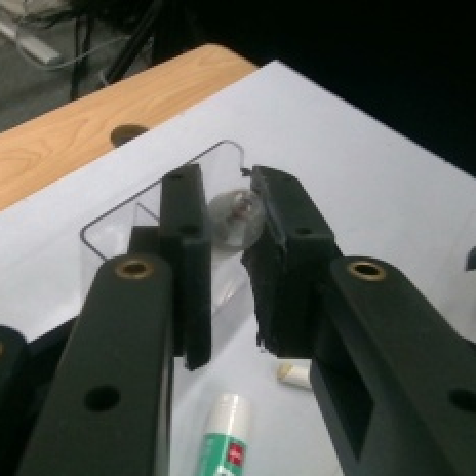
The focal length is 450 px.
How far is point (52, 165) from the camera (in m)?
0.418
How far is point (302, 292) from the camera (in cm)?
9.1
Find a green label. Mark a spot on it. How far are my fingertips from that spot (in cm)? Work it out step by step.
Where the fingertips would meet: at (214, 226), depth ≈ 10.8 cm
Green label: at (222, 450), depth ≈ 24.4 cm
Forward = object depth - fingertip depth = 24.4 - 10.8 = 13.6 cm
Right of the fingertips ≈ 1.0 cm
Down from the fingertips ≈ 11.7 cm
Straight-line distance = sqrt(forward^2 + right^2 + down^2) = sqrt(13.6^2 + 1.0^2 + 11.7^2) = 18.0 cm
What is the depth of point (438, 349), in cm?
6.2
